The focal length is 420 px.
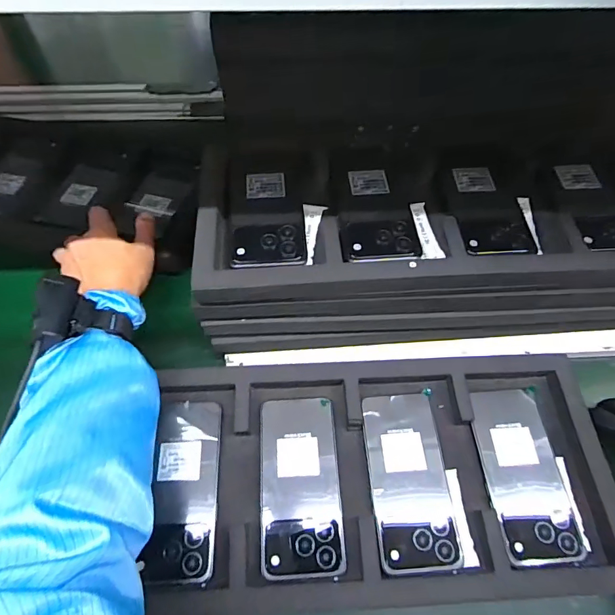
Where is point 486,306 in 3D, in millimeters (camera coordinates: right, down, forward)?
(181, -1, 425)

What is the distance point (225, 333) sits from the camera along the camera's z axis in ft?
1.395

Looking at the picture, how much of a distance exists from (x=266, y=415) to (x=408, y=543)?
176 mm

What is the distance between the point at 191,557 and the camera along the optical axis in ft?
1.219

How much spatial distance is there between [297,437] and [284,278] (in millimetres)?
162

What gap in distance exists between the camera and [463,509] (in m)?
0.399

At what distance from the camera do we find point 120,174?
23.64 inches

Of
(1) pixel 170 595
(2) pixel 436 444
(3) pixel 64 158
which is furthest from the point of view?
(3) pixel 64 158

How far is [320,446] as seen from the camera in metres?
0.420

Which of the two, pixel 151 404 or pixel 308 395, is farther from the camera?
pixel 308 395

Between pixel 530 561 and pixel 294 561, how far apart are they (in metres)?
0.210

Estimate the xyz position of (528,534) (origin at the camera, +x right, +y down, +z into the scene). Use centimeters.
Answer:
(20.0, 20.6, 38.1)

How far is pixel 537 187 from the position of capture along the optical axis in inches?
17.78

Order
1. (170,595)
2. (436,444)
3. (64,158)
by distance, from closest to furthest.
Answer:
(170,595), (436,444), (64,158)

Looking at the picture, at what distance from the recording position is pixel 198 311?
0.392 metres

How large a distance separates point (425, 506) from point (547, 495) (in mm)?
116

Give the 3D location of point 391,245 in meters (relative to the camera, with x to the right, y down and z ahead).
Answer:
(0.082, -0.060, 0.407)

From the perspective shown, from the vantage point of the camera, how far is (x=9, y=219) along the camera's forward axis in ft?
1.808

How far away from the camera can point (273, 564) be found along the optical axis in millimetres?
371

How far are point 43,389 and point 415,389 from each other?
347mm

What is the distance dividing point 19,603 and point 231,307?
0.248m

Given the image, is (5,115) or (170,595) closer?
(170,595)

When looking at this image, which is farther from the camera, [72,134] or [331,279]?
[72,134]
